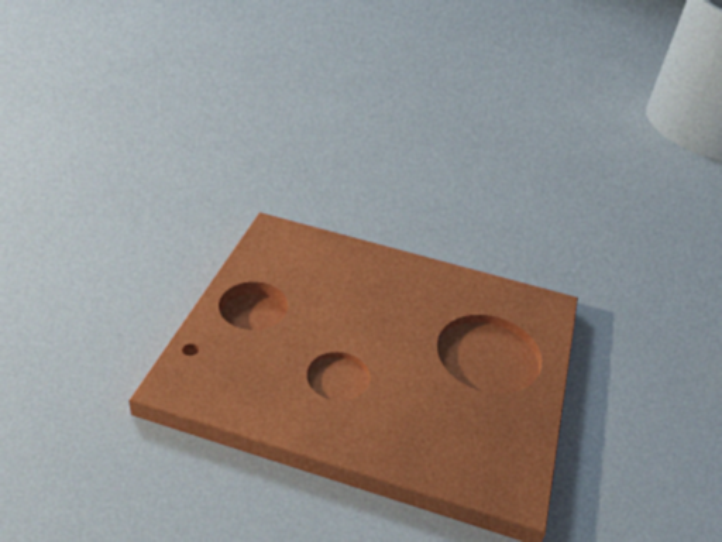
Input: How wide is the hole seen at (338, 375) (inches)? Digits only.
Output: 1
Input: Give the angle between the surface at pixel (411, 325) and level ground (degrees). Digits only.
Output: 0
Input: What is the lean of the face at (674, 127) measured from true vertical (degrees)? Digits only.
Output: 0
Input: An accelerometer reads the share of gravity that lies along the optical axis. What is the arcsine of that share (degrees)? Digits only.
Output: 42
